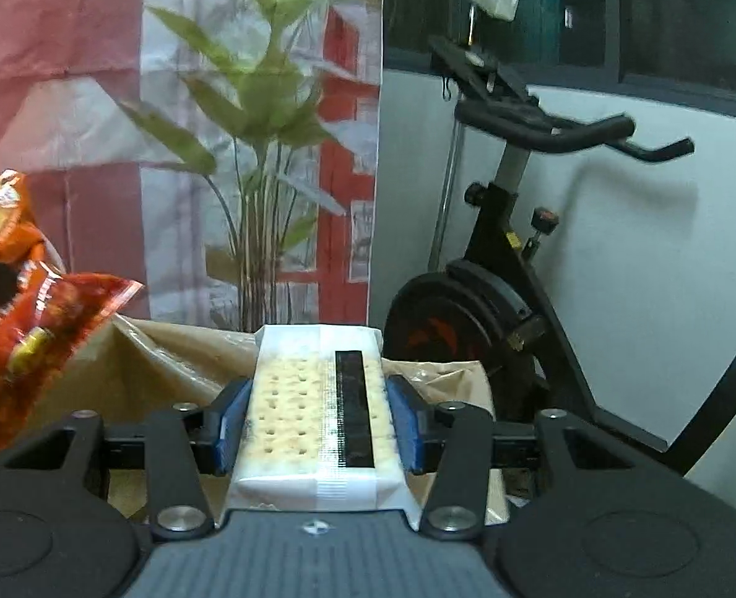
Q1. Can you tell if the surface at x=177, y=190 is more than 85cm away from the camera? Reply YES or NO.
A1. NO

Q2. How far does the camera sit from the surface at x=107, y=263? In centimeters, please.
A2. 56.8cm

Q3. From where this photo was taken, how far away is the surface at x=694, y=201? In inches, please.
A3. 30.1in

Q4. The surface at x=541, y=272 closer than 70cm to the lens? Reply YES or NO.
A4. NO

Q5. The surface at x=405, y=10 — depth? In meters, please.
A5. 1.164m

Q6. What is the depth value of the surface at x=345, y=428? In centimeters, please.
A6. 11.4cm

